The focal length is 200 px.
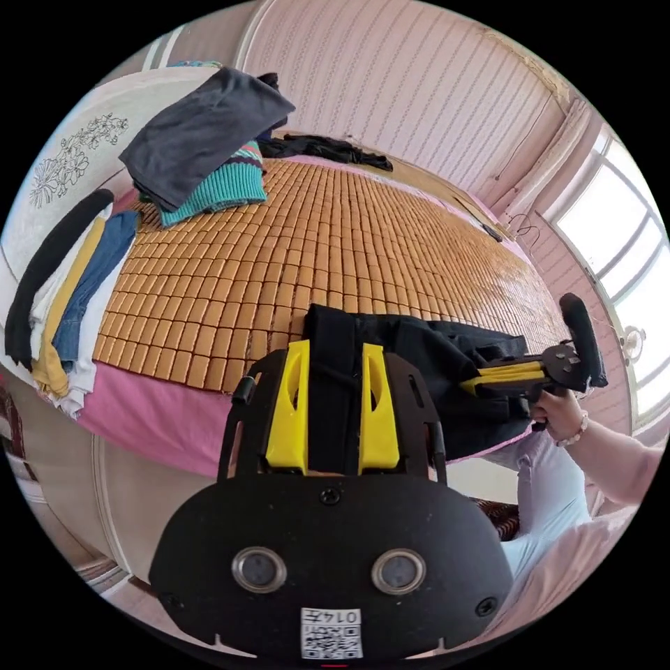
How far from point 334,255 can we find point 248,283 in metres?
0.170

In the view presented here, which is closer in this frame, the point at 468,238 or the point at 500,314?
the point at 500,314

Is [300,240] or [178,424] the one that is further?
[300,240]

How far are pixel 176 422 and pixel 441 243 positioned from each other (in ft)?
2.551

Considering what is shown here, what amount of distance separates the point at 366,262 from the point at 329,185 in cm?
40.3

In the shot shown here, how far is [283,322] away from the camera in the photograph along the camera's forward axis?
26.2 cm

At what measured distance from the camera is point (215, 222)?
333mm

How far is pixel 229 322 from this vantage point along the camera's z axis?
24.6 centimetres

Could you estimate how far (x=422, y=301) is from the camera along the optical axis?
1.199ft

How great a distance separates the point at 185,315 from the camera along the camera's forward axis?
0.232 meters

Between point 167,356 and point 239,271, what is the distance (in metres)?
0.170

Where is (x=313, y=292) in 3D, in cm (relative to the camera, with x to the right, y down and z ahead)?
(-3.6, -7.9, 30.1)

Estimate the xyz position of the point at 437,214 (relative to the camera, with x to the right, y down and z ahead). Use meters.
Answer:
(0.445, -0.559, 0.687)

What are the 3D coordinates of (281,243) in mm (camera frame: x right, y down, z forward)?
(-104, -185, 336)

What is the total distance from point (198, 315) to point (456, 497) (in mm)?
318

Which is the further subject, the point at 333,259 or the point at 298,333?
the point at 333,259

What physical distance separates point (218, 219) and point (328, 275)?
296 millimetres

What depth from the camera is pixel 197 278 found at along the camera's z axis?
263 millimetres

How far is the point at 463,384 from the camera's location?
26.7 cm

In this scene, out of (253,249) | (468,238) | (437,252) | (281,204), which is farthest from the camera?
(468,238)

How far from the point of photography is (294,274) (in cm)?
30.5

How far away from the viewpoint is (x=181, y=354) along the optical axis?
20.9 centimetres

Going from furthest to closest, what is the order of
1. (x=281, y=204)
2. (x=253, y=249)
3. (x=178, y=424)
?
(x=281, y=204) → (x=253, y=249) → (x=178, y=424)
